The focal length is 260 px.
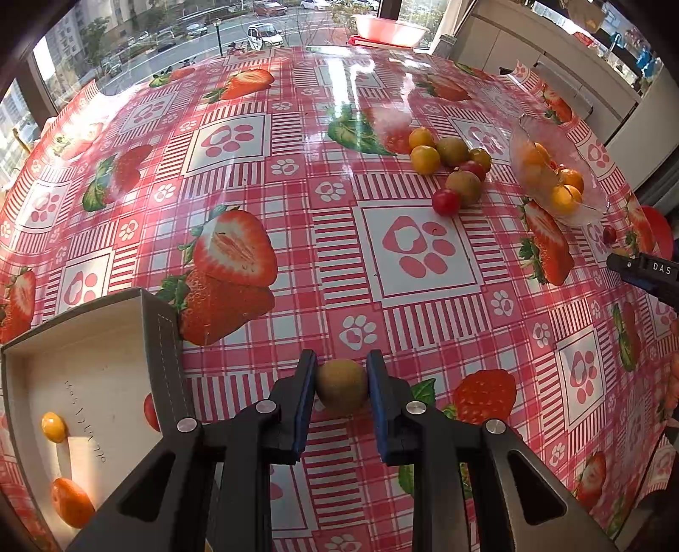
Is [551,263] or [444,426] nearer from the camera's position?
[444,426]

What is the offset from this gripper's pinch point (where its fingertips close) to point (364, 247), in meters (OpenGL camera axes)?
(0.013, 0.060, -0.022)

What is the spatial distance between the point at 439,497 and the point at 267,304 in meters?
0.119

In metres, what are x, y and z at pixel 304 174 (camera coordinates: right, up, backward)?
(-0.026, 0.081, -0.169)

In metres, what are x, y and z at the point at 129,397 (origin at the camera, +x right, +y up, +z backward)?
(-0.121, -0.061, -0.103)

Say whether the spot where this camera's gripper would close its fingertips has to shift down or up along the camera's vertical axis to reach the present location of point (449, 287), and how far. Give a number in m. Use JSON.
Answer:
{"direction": "up", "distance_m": 0.037}

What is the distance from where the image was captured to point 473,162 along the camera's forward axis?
167 mm

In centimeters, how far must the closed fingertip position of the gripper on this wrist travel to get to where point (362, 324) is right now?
2.1

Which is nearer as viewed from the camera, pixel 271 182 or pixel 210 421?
pixel 210 421

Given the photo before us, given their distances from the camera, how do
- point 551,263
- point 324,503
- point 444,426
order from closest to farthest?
point 444,426 < point 324,503 < point 551,263

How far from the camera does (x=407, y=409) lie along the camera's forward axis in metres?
0.076

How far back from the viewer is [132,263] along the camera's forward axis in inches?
5.36

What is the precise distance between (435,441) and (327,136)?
0.213 m

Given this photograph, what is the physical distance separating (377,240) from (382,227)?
0.033 ft

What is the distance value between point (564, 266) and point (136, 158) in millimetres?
408

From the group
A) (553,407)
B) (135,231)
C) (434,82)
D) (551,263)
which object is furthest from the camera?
(434,82)

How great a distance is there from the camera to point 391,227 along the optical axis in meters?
0.160

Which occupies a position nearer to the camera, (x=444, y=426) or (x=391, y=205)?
(x=444, y=426)

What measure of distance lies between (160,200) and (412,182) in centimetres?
19.0

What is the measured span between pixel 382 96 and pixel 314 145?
0.121m

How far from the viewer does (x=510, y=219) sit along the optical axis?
0.174 metres

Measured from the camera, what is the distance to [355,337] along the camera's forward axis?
13.4 centimetres

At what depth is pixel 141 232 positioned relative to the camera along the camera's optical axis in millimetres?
145

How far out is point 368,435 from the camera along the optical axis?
117mm

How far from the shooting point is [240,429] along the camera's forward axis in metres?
0.066

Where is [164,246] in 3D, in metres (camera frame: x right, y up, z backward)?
(-0.117, 0.029, -0.143)

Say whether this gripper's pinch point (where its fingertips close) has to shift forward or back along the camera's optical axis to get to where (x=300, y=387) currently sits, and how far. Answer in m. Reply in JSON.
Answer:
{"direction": "back", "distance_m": 0.040}
